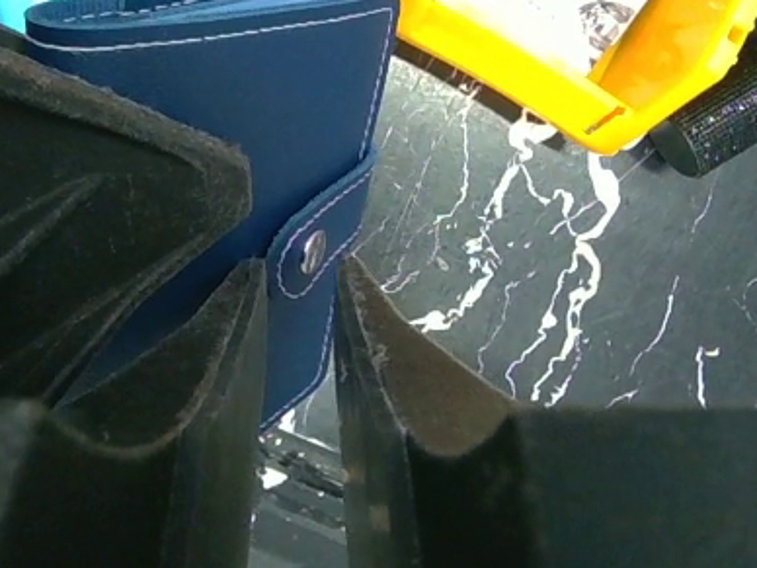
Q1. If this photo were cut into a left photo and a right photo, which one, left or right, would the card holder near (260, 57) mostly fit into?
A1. Left.

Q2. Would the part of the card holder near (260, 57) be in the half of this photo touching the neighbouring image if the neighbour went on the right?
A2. No.

